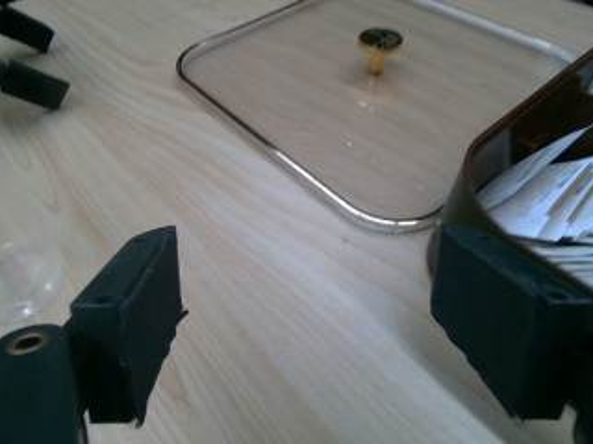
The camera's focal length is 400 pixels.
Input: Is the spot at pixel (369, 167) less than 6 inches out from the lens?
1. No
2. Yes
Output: 1
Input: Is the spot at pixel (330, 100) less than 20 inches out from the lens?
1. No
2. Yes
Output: 2
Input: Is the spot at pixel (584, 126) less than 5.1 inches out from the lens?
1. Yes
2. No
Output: 2
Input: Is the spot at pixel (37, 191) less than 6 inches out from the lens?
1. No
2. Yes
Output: 1
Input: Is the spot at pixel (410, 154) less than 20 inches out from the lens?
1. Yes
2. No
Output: 1
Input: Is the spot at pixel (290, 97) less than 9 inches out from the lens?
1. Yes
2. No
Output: 2
